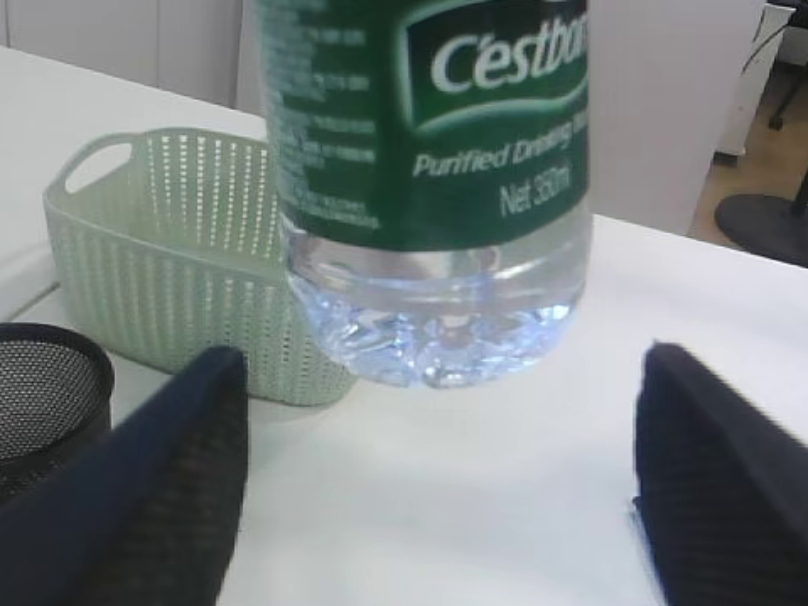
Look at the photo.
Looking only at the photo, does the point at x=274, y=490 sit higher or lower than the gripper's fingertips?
Lower
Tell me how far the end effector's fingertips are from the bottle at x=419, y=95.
About 0.045 m
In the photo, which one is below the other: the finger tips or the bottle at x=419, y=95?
The finger tips
